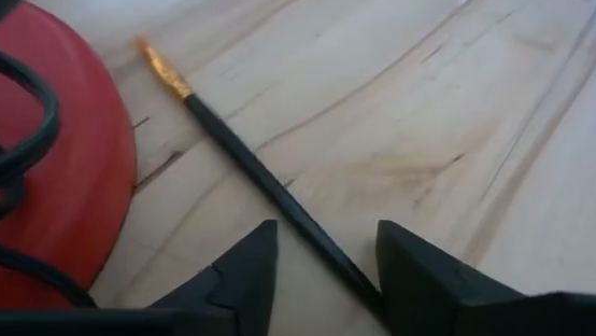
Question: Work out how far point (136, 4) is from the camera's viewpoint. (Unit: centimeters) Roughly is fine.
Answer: 13 centimeters or so.

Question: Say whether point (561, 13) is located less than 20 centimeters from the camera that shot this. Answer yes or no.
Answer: Yes.

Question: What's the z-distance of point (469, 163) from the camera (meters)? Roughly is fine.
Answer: 0.10 meters or so.

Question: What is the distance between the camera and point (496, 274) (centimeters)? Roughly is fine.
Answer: Estimated at 8 centimeters.

